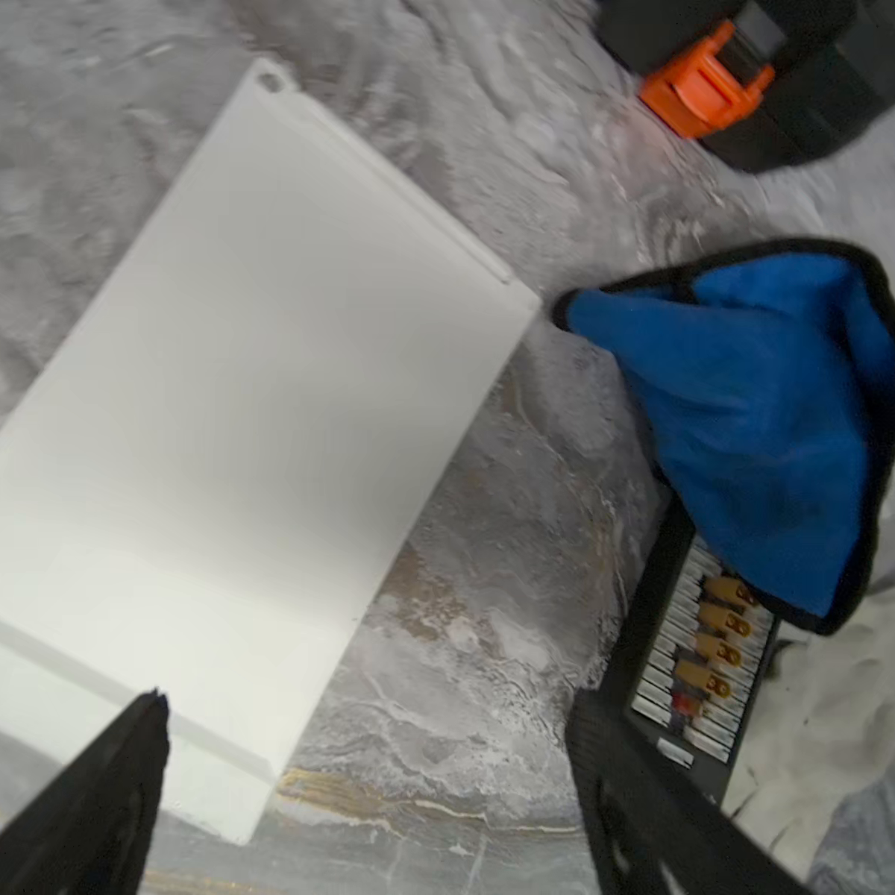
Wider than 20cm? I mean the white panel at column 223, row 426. no
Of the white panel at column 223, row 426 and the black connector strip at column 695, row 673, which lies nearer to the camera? the white panel
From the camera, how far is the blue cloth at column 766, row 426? 22.7cm
